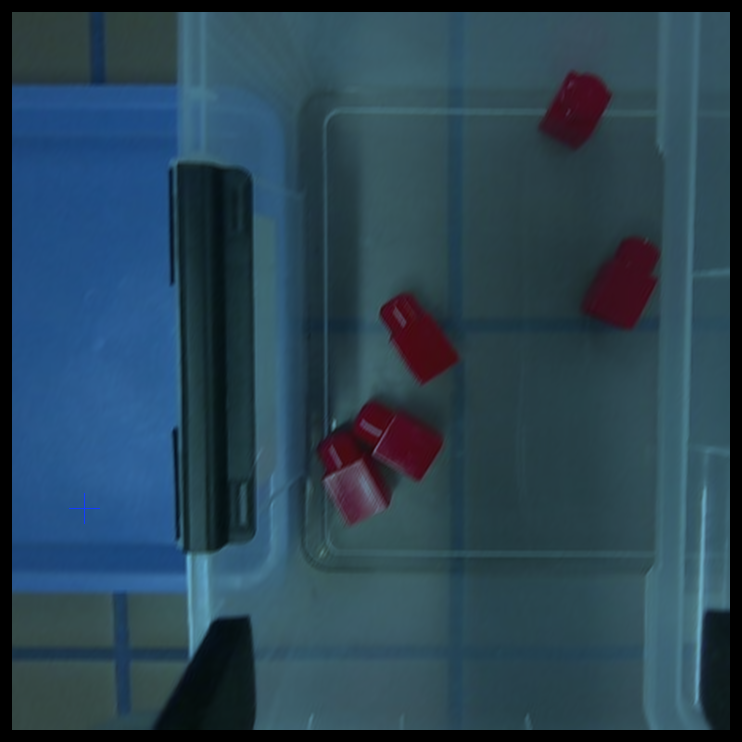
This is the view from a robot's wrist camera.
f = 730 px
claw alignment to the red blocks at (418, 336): Left 13 mm / up 41 mm
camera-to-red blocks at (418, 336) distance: 466 mm
